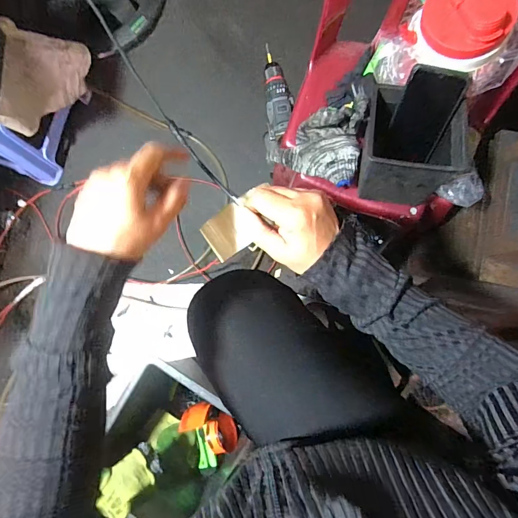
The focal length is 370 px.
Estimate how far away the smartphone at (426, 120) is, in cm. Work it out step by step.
Opposite edges: (445, 69), (405, 161)
Real span across the view ≈ 14.7 cm
Span in the image = √((445 − 405)² + (161 − 69)²) = 100 px
Depth = focal length × real span / span in the image = 370 × 14.7 / 100 = 54.4 cm
